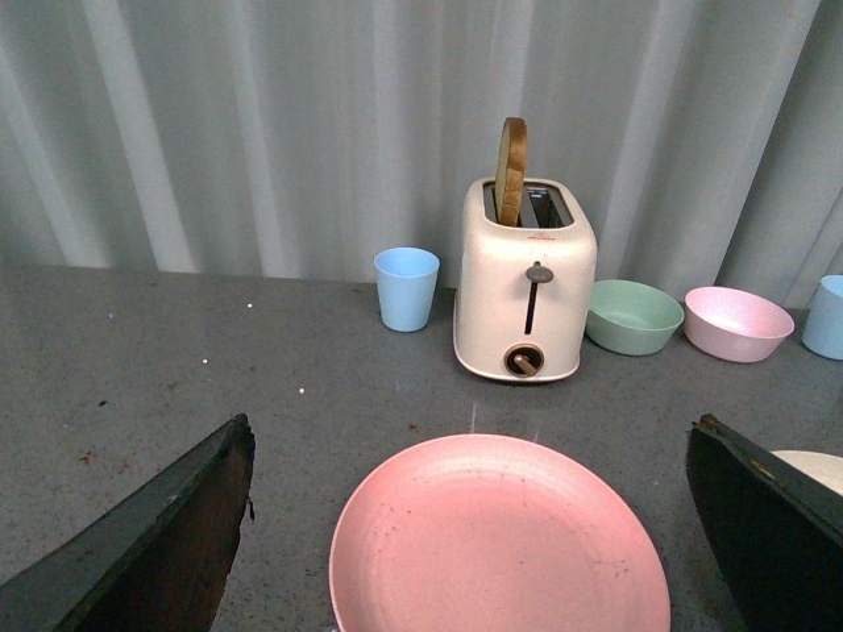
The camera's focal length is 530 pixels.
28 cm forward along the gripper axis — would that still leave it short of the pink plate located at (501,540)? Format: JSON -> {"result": false}
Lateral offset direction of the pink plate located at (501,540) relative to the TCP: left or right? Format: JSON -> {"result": "right"}
